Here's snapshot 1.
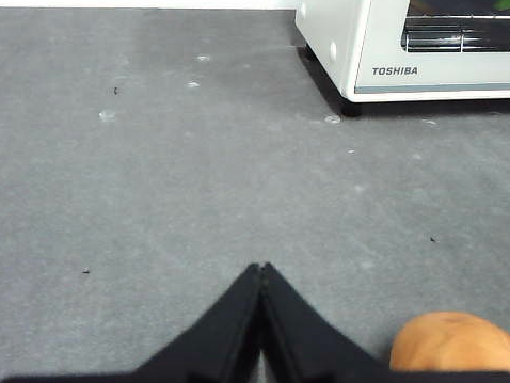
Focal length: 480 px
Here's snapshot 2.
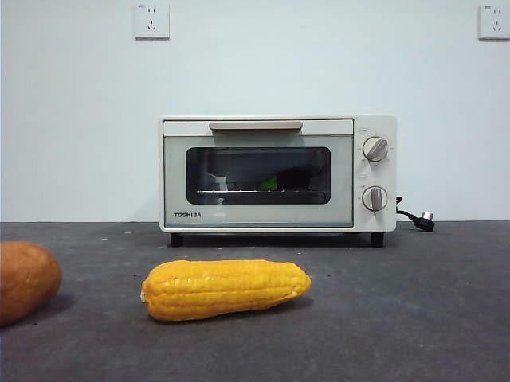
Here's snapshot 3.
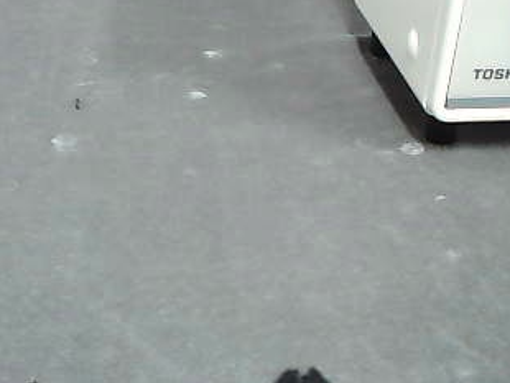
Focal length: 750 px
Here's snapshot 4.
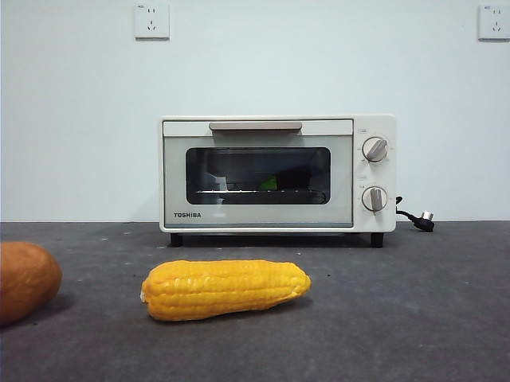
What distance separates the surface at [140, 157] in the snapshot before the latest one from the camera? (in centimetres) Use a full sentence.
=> The camera is separated from the surface at [140, 157] in the snapshot before the latest one by 43.9 centimetres.
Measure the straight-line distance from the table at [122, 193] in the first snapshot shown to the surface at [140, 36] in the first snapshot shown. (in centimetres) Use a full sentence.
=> The Euclidean distance from the table at [122, 193] in the first snapshot shown to the surface at [140, 36] in the first snapshot shown measures 33.2 centimetres.
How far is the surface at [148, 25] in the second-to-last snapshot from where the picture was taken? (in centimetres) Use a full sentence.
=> The camera is separated from the surface at [148, 25] in the second-to-last snapshot by 62.5 centimetres.
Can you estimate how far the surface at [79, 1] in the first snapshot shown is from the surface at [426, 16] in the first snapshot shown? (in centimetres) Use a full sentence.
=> The actual distance between the surface at [426, 16] in the first snapshot shown and the surface at [79, 1] in the first snapshot shown is close to 50.3 centimetres.
